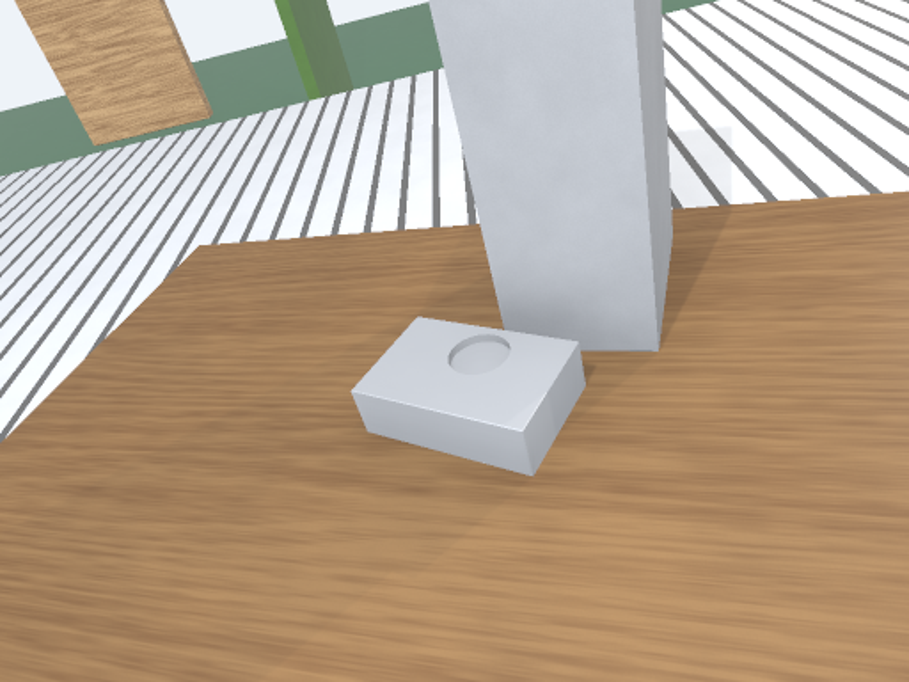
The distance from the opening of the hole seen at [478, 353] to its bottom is 0.2 inches.
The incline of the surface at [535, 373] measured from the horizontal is 0 degrees.
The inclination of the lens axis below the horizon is 35 degrees.
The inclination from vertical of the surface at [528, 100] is 0 degrees.
